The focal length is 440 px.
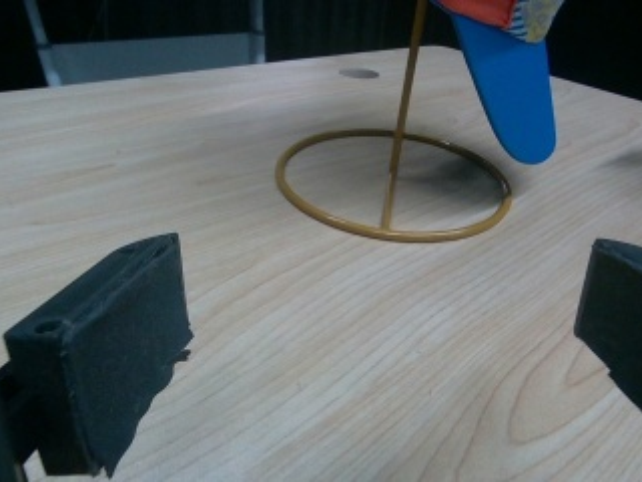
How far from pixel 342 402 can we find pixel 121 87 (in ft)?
1.332

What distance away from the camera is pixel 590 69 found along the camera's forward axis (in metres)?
1.305

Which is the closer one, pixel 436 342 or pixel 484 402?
pixel 484 402

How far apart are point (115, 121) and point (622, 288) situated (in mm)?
380

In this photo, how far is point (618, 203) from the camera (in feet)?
0.943

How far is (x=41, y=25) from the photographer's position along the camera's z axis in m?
1.364

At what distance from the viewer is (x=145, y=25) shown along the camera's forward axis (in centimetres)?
176.4

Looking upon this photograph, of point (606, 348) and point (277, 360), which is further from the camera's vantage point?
point (277, 360)

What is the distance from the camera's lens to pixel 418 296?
0.203 m

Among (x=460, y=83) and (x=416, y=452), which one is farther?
(x=460, y=83)

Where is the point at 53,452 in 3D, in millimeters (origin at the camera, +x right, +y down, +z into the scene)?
(-38, 30, 64)

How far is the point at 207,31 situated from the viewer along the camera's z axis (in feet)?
6.275

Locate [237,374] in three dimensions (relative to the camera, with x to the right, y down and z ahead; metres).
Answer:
(-0.031, 0.050, 0.163)

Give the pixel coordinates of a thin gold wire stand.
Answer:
[394, 181]

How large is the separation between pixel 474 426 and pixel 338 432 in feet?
0.156

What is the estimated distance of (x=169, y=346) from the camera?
8.7 centimetres

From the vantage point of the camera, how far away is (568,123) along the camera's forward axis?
423 mm
